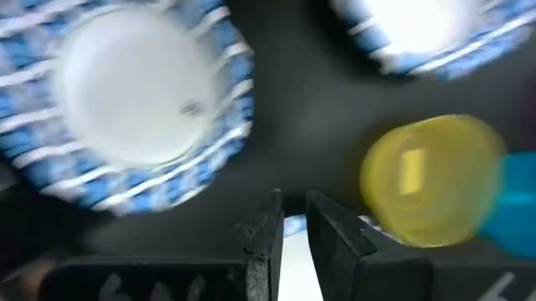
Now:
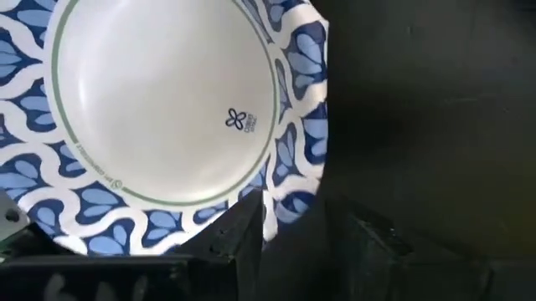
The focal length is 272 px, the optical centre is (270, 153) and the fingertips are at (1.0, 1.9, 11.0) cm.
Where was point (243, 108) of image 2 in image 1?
[194, 98]
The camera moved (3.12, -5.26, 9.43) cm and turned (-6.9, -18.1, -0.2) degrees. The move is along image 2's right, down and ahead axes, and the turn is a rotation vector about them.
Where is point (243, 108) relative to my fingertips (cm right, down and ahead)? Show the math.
In image 1: (194, 98)
Lens distortion: small
Without the rotation = (194, 98) rotated by (6.9, 18.1, 0.2) degrees = (281, 65)
Shift in y = 65 − 108 = -43 px
Pixels from centre = 65 − 153 = -88 px
Depth = (focal length × move down − pixels from centre × move ahead) ÷ shift = (272 × (-5.26) − (-88) × 9.43) ÷ (-43) = (-1430.72 − (-829.84)) ÷ (-43) = -600.88 ÷ (-43) = 14.0 cm
Right of the camera = (x − centre x) × depth ÷ focal length = (243 − 270) × 14.0 ÷ 272 = -1.4 cm
Down from the camera = (y − centre y) × depth ÷ focal length = (108 − 153) × 14.0 ÷ 272 = -2.3 cm
From the fingertips = (right, down, depth) − fingertips = (-1.4, -2.3, 14.0) − (1.0, 1.9, 11.0) = (-2.4, -4.2, 3.0) cm
If I closed now, would that point be between the fingertips? no
